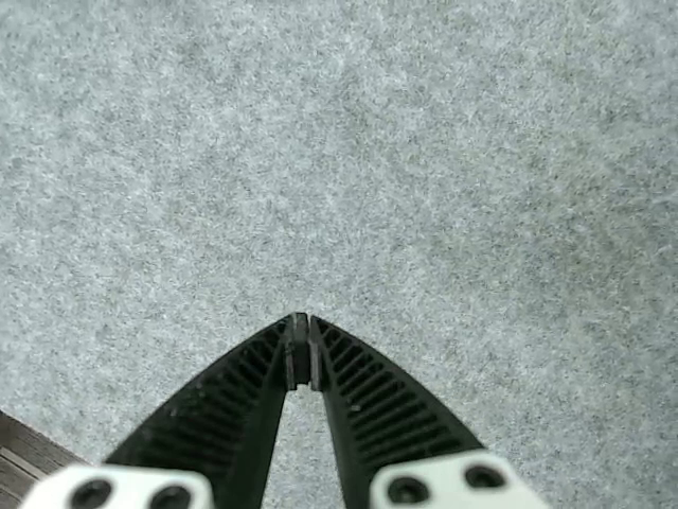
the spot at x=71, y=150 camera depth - 25.3 cm
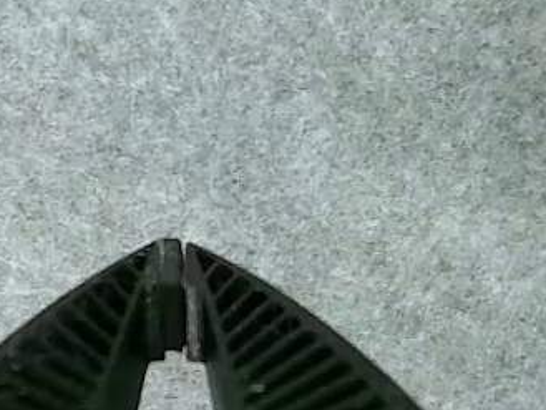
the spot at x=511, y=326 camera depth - 25.7 cm
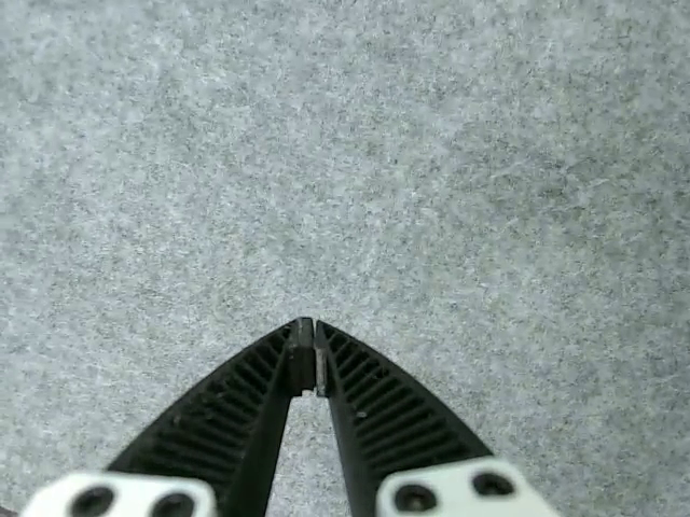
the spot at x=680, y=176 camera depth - 22.6 cm
